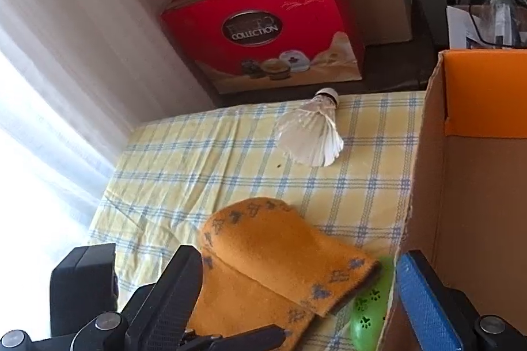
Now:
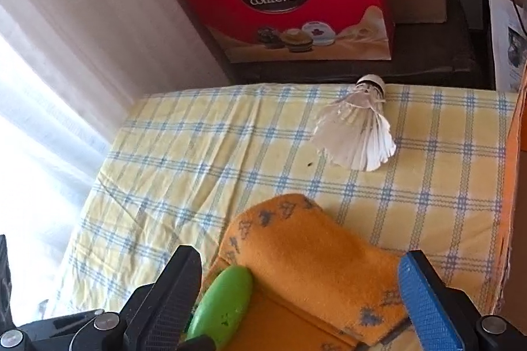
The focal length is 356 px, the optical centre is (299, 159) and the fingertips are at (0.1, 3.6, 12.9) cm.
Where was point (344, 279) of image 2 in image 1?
[300, 263]
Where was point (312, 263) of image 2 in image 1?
[274, 252]
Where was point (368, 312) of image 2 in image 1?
[319, 288]
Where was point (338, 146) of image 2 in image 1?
[300, 148]
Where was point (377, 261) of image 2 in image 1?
[328, 248]
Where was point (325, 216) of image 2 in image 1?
[287, 211]
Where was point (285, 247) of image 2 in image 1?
[252, 240]
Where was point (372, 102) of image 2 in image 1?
[322, 108]
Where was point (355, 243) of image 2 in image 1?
[310, 234]
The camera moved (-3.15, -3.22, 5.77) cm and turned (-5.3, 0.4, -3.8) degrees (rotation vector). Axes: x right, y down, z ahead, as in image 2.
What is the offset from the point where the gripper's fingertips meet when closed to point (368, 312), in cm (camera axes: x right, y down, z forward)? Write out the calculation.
Match in image 1: (319, 288)
Lens distortion: too large to triangulate
Depth by eye ≈ 17.4 cm
Right of the camera ≈ 3.7 cm
Down from the camera ≈ 8.2 cm
Offset = (right, down, depth) − fingertips = (3.7, 8.2, 17.4) − (0.1, 3.6, 12.9) = (3.6, 4.6, 4.5) cm
Between the fingers? no
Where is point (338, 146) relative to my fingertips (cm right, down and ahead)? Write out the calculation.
Match in image 1: (300, 148)
Lens distortion: small
Corrected for the turn = (300, 148) rotated by (5.3, -0.4, 3.8) degrees = (299, 115)
Parallax in x = 299 − 338 = -39 px
Pixels from centre = 299 − 299 = 0 px
Depth = (focal length × move right − pixels from centre × move ahead) ÷ parallax = (356 × (-3.15) − 0 × 5.77) ÷ (-39) = (-1121.4 − 0) ÷ (-39) = -1121.4 ÷ (-39) = 28.8 cm
Right of the camera = (x − centre x) × depth ÷ focal length = (338 − 299) × 28.8 ÷ 356 = 3.2 cm
Down from the camera = (y − centre y) × depth ÷ focal length = (146 − 159) × 28.8 ÷ 356 = -1.1 cm
Offset = (right, down, depth) − fingertips = (3.2, -1.1, 28.8) − (0.1, 3.6, 12.9) = (3.1, -4.7, 15.9) cm
Between the fingers? no
